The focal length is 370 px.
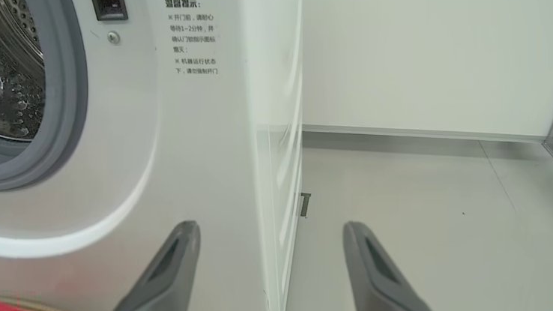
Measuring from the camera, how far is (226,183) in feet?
0.987

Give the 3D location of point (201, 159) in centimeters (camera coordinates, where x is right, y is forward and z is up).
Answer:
(-5.9, 29.2, -0.2)

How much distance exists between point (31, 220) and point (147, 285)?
37.6cm

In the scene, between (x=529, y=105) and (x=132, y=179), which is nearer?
(x=132, y=179)

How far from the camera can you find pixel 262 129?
30.3 cm

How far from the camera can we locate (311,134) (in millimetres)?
1110

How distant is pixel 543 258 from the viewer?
2.193 feet

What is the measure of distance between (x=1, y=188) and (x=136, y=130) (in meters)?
0.171

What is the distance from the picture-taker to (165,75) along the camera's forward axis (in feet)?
0.856

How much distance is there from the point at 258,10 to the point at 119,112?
0.133 m

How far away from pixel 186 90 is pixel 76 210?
19.5 centimetres

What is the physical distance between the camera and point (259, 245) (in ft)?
1.093

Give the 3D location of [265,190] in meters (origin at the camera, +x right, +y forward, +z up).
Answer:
(-0.010, 0.325, -0.030)

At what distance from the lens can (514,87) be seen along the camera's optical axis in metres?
0.840

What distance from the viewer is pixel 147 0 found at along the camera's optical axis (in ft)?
0.787

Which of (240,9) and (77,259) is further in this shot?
(77,259)

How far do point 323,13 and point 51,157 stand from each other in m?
0.647

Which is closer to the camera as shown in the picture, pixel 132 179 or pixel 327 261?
pixel 132 179

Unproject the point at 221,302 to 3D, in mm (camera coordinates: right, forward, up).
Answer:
(-61, 382, -158)

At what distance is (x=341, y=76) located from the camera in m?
0.884

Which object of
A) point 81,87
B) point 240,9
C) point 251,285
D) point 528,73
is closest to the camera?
point 240,9

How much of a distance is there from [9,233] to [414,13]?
78.7 cm

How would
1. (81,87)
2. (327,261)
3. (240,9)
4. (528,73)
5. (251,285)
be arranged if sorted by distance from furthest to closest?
(528,73), (327,261), (251,285), (81,87), (240,9)
